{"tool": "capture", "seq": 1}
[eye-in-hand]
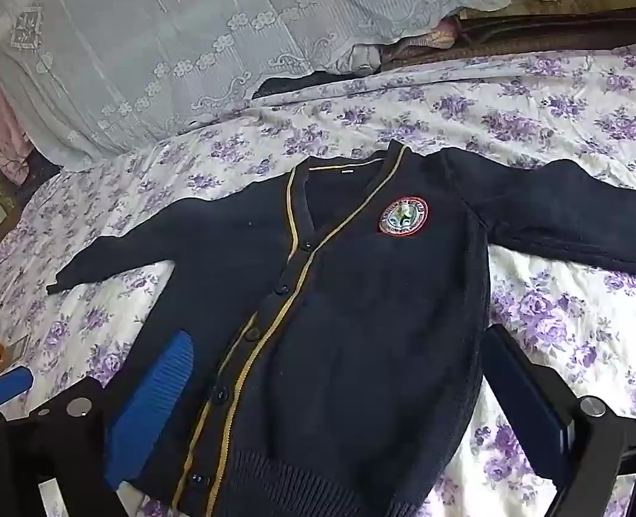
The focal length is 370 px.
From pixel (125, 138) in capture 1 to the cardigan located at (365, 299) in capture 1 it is 93.6 centimetres.
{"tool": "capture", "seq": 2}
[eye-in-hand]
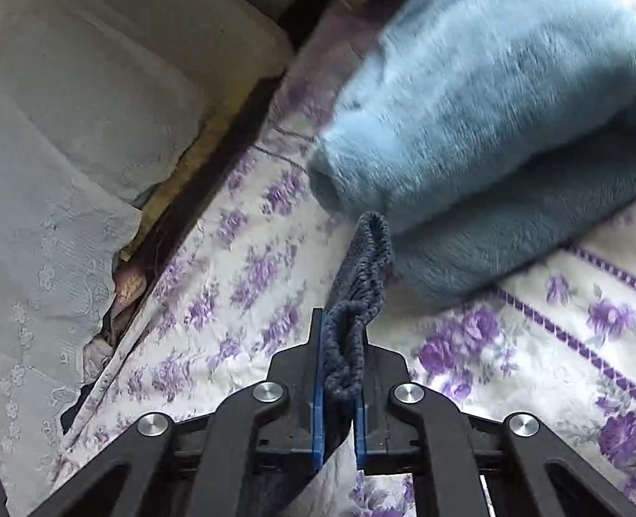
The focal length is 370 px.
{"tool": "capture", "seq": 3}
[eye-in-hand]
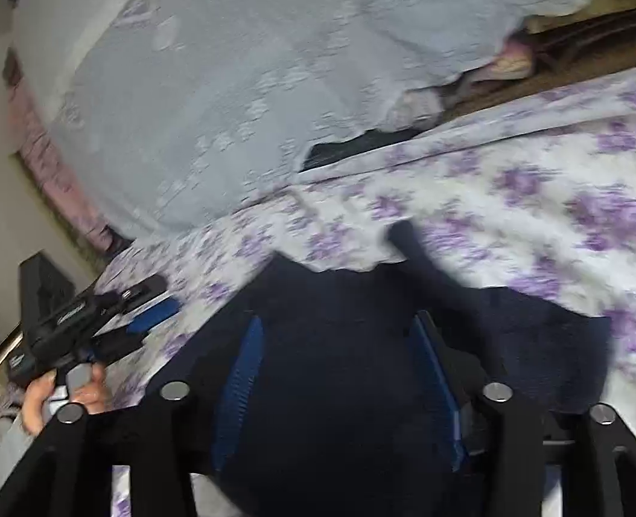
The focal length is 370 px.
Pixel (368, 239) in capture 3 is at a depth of 39.9 centimetres.
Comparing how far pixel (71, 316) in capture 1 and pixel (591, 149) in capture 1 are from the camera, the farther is pixel (71, 316) in capture 1.
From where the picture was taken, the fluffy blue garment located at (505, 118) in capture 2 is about 11.1 centimetres away.
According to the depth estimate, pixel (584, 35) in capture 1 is 49.6 centimetres from the camera.
